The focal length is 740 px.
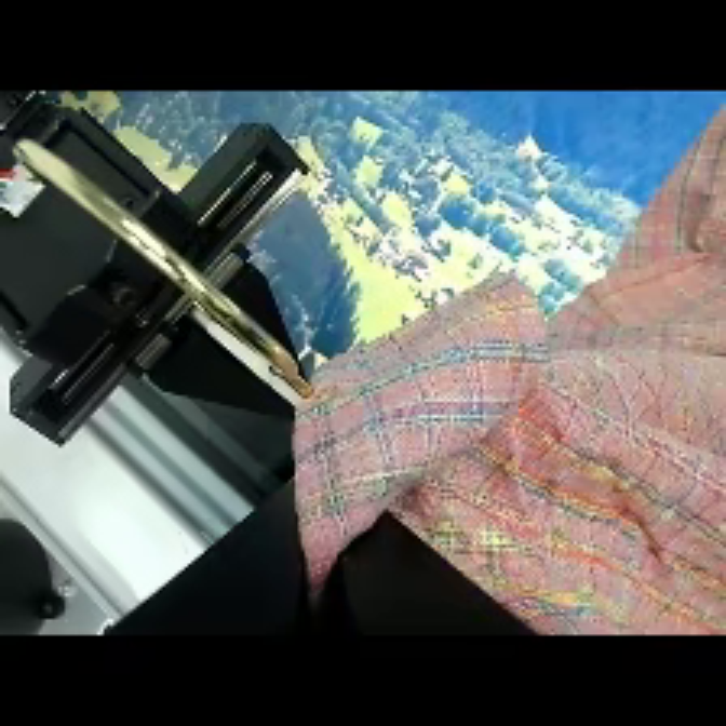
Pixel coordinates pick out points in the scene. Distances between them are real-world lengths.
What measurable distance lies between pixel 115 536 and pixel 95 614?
0.194 feet

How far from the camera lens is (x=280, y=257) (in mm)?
513

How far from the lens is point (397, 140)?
48.4cm

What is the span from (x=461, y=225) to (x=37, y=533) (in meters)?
0.39

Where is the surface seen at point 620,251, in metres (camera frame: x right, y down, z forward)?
(0.170, -0.085, 0.414)

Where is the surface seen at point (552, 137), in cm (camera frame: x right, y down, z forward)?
(14.1, -15.7, 44.1)

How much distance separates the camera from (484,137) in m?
0.46

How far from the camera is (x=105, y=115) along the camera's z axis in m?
0.59

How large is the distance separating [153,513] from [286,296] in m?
0.19

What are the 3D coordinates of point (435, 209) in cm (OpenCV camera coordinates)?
(7.6, -12.2, 46.7)

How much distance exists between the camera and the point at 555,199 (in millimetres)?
437

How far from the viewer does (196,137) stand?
0.55 m

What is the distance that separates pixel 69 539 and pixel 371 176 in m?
0.35

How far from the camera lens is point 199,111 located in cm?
55.2

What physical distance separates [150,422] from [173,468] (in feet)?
0.13

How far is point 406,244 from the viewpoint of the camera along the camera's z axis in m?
0.47

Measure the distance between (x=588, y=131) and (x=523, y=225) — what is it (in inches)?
2.48

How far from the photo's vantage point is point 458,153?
1.527 feet
